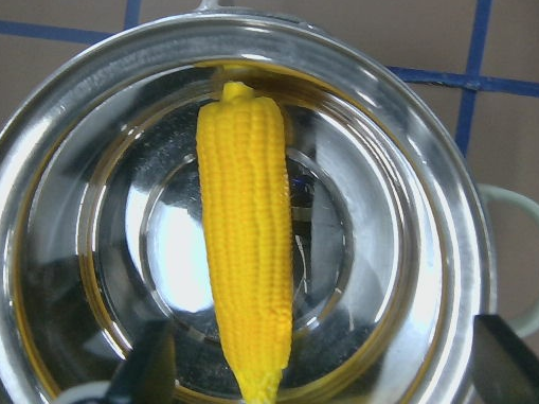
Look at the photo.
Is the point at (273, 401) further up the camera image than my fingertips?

no

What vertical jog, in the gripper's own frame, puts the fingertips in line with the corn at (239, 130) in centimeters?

5.8 up

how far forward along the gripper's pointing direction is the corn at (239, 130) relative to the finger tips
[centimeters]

9.7

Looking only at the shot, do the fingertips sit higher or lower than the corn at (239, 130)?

lower

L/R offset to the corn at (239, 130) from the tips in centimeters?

3.5 left

